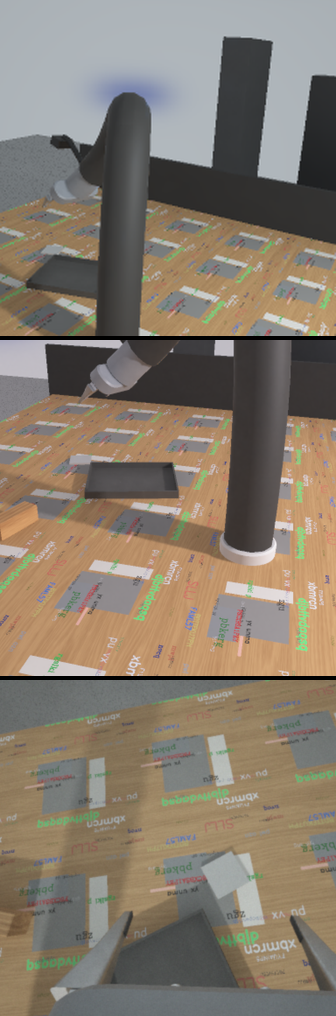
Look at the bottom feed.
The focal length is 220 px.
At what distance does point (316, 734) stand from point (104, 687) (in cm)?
191.4

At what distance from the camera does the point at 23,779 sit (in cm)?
41.4

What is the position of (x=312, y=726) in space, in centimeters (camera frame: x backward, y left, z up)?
(-32.4, -23.1, 19.3)

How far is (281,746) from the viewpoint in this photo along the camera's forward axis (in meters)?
0.33

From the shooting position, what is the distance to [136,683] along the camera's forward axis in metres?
1.69

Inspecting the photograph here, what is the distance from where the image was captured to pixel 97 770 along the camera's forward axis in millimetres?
387

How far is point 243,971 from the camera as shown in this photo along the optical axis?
0.847 ft

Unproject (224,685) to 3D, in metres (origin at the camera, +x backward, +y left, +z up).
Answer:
(-1.517, -0.404, 1.159)

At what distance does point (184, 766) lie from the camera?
0.35 meters

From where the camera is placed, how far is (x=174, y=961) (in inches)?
10.88

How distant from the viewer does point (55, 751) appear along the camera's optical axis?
1.370 feet

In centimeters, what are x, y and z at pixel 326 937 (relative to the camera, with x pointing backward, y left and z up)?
(-24.7, -19.2, -10.8)

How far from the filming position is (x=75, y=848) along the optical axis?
0.35 meters
